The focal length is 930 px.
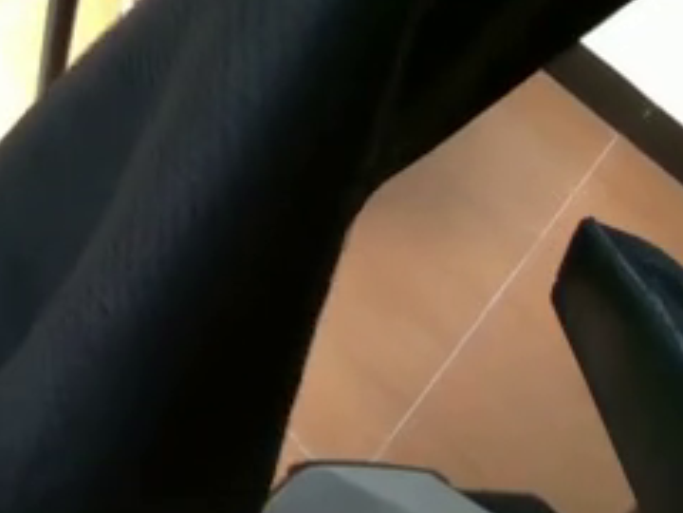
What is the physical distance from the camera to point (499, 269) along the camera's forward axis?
1517 mm

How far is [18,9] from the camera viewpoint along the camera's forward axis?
137.3 cm

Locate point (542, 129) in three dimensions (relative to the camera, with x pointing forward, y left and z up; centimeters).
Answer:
(166.9, -32.4, 21.3)

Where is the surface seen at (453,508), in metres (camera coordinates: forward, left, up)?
(1.008, -0.113, -0.267)

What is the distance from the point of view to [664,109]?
1634mm

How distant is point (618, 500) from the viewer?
1.40 meters

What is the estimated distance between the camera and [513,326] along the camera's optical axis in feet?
4.86

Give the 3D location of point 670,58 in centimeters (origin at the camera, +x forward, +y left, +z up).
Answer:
(157.3, -49.3, 30.5)

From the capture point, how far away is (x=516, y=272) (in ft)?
5.00

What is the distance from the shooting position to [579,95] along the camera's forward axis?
170.7cm

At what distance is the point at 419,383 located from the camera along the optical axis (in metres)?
1.38

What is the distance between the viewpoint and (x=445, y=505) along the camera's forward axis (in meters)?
1.01
